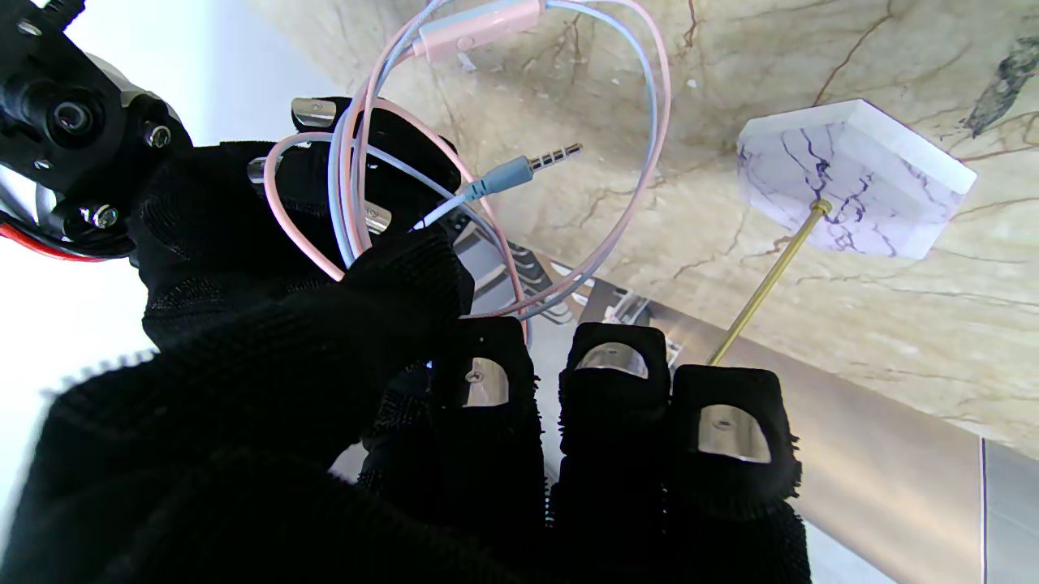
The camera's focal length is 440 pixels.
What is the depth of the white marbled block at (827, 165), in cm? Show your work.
Physical span: about 9.0 cm
Endpoints: (755, 119), (937, 236)
Apparent span = sqrt((937 - 755)^2 + (236 - 119)^2) = 216 px
Distance from the camera = focal length * physical span / apparent span = 440 * 9.0 / 216 = 18.3 cm
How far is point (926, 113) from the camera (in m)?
0.157
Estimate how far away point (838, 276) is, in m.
0.280
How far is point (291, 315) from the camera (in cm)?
6.4
